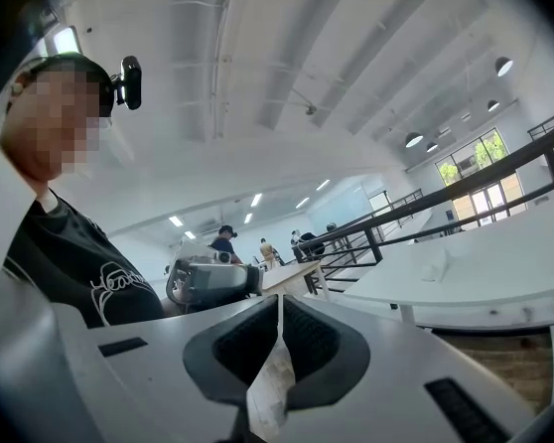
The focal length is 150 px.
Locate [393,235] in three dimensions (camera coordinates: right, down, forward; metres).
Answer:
(3.711, 0.435, 4.029)

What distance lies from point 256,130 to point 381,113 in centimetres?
394.6

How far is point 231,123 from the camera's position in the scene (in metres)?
2.82

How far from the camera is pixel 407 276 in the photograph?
1.726 ft

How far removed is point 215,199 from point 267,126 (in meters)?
2.16

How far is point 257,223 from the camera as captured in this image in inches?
250.25

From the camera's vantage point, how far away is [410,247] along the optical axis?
2.680ft

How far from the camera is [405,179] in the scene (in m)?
5.55

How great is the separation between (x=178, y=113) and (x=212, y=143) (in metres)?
0.91

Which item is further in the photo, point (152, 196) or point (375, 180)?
point (375, 180)

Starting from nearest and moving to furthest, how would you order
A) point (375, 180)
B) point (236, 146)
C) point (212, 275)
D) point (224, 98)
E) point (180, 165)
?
point (212, 275) → point (224, 98) → point (180, 165) → point (236, 146) → point (375, 180)

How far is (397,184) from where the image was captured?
5352mm

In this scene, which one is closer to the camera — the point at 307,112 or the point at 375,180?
the point at 307,112

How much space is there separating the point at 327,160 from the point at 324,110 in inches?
53.53

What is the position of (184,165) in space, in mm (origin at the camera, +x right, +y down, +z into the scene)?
(-1795, -1092, 2575)

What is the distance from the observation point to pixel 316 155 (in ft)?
12.16

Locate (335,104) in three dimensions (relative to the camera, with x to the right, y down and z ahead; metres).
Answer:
(1.449, -2.990, 3.142)

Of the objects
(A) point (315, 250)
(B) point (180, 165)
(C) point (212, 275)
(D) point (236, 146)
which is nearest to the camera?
(C) point (212, 275)

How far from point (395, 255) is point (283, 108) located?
3.38 metres

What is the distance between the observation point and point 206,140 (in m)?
2.66

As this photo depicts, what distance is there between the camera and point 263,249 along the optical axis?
15.751 feet

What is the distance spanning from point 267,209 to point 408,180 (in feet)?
22.24

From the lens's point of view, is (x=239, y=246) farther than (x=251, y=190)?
Yes
